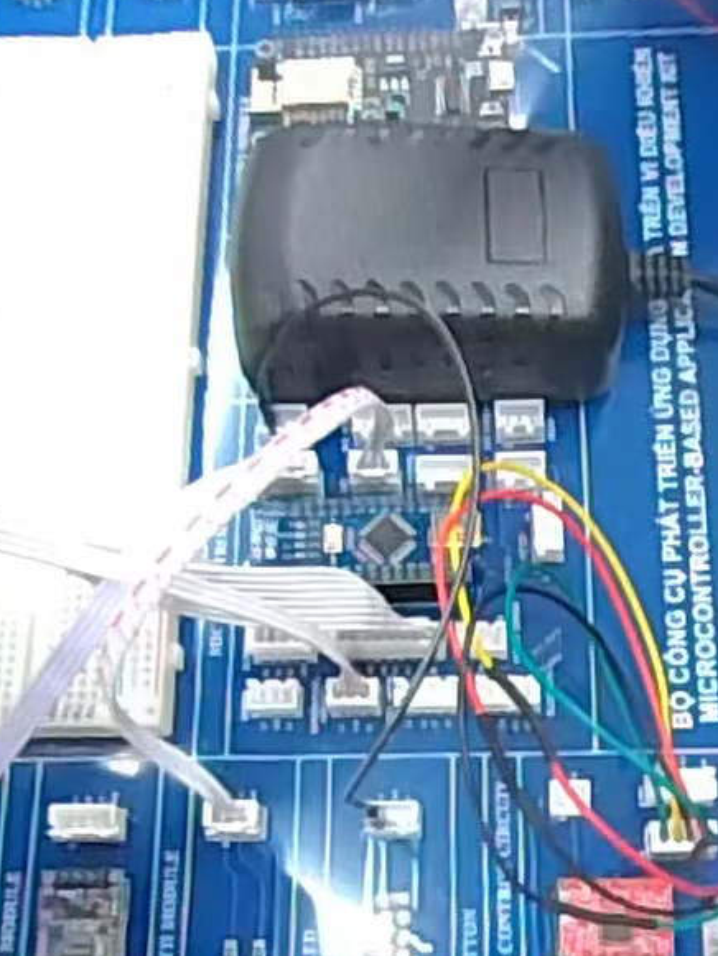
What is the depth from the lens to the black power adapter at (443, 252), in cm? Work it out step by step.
Edge pixels: (229, 264), (627, 264)
True size across the line of sight ~ 8.2 cm
Apparent size = 627 - 229 = 398 px
Focal length ~ 1240 px
Depth = focal length * true size / apparent size = 1240 * 8.2 / 398 = 25.5 cm
